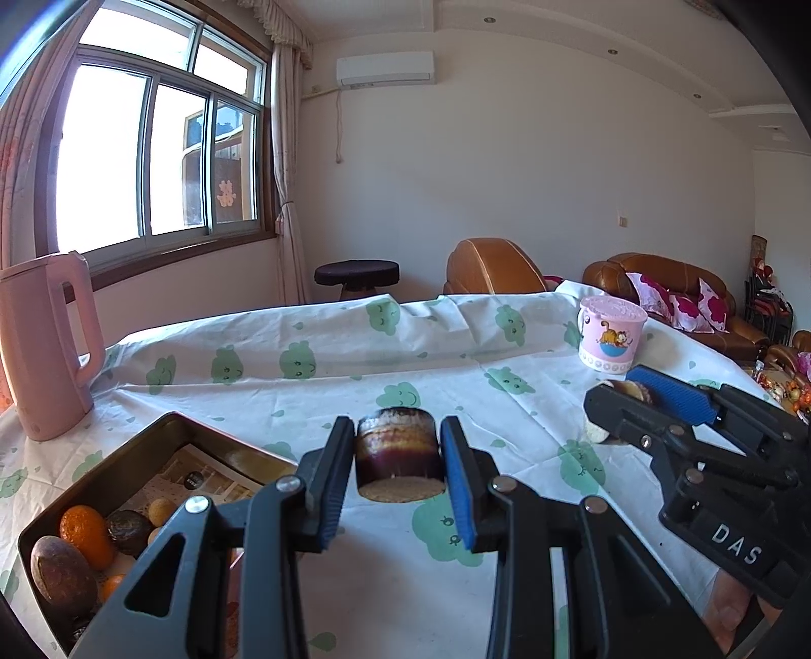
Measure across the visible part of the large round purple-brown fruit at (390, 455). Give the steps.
True span ~ 3.0 cm
Opposite edges: (355, 458), (439, 451)
Apparent span = sqrt((439 - 355)**2 + (458 - 451)**2) = 84 px
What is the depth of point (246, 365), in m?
0.343
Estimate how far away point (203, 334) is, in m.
0.348
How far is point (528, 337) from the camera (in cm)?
40.9
